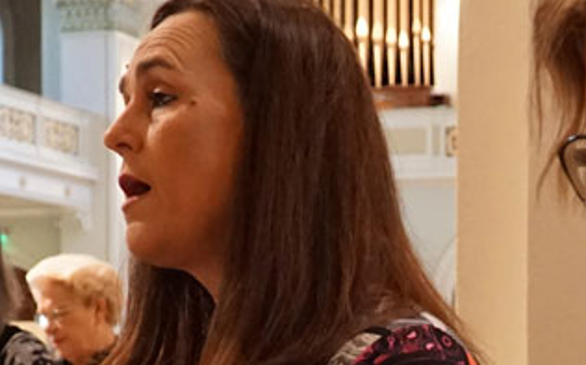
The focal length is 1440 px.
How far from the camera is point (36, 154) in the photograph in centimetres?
1613

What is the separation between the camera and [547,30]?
1.16 meters

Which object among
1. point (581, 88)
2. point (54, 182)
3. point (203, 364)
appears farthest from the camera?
point (54, 182)

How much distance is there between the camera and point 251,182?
1.87m

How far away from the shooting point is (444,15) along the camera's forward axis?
1811cm

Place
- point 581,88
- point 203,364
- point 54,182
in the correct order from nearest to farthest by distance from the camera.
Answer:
1. point 581,88
2. point 203,364
3. point 54,182

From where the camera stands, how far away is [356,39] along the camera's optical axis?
18.9 meters

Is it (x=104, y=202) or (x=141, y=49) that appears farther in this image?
(x=104, y=202)

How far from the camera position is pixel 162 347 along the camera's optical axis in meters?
2.09

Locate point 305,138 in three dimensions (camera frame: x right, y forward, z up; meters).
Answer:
(0.02, 1.86, 0.06)

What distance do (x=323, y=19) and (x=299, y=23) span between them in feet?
0.14

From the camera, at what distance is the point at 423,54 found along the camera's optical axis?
18952mm

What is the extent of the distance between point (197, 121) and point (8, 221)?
17.3m

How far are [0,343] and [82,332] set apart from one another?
1.47 meters

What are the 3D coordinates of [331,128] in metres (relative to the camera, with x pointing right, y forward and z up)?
(0.05, 1.88, 0.07)

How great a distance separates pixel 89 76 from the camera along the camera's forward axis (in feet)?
56.6

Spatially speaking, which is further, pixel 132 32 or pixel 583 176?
pixel 132 32

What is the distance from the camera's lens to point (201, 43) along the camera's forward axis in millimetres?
1918

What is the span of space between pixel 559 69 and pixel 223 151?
0.76 metres

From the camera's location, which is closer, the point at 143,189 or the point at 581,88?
the point at 581,88

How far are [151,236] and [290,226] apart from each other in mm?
193

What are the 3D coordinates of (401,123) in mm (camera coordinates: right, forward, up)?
(1380, 18325, 757)

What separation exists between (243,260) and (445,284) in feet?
58.6
